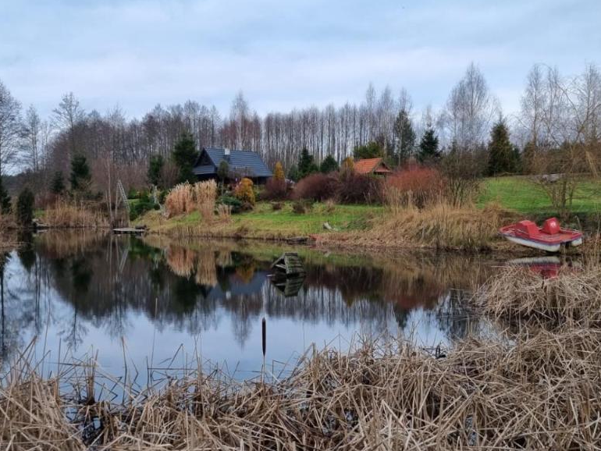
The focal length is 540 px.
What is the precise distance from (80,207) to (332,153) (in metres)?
28.4

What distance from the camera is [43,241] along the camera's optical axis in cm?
2223

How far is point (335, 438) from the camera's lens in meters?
3.33

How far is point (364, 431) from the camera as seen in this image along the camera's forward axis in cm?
255

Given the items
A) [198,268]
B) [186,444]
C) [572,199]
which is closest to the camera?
[186,444]

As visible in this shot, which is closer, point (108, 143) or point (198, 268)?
point (198, 268)

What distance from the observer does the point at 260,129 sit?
169 ft

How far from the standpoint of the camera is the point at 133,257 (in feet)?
56.6

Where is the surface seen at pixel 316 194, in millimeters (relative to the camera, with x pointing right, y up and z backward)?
(691, 1425, -25374)

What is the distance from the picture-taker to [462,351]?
476 centimetres

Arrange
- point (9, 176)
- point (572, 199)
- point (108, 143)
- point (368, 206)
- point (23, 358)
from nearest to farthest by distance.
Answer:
point (23, 358), point (572, 199), point (368, 206), point (9, 176), point (108, 143)

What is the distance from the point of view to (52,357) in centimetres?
574

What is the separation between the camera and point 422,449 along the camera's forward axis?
243 cm

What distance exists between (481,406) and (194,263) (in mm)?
13270

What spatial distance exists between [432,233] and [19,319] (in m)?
12.8

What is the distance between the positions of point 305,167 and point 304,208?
8.72m

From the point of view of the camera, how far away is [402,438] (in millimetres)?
2429

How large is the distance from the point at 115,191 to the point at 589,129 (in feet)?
77.5

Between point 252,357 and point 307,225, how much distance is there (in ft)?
52.6

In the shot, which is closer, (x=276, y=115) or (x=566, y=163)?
(x=566, y=163)

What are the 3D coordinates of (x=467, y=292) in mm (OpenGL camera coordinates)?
(3021, -1219, -10183)

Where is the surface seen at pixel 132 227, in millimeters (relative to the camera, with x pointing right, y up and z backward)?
(-8792, -98, -27682)

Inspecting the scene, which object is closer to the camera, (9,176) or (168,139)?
(9,176)
